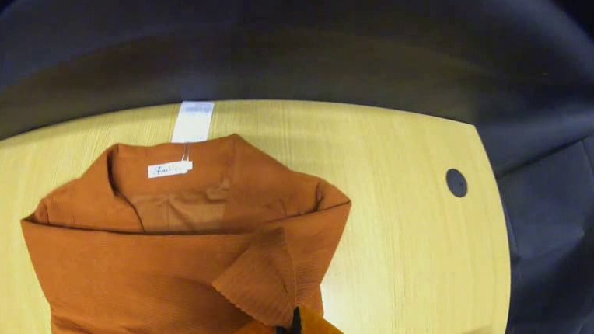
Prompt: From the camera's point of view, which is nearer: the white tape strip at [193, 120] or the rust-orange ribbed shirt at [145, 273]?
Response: The rust-orange ribbed shirt, by the look of it.

